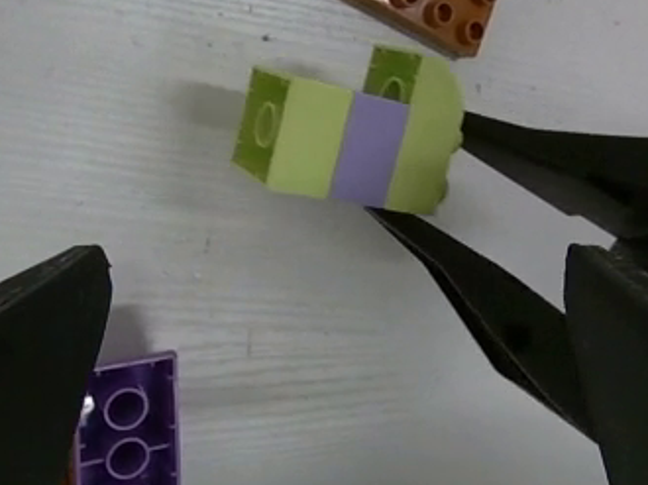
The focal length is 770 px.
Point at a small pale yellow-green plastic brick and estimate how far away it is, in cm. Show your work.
Location: (291, 128)
Edges: (278, 191), (303, 78)
Apparent span = √((303 − 278)² + (191 − 78)²) = 116 px
Real span ≈ 3.1 cm
Depth = focal length × real span / apparent span = 770 × 3.1 / 116 = 20.6 cm
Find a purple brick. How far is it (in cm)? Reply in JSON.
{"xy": [126, 436], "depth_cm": 23.3}
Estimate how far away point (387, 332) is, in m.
0.302
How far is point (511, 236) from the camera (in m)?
0.329
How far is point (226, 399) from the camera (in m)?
0.271
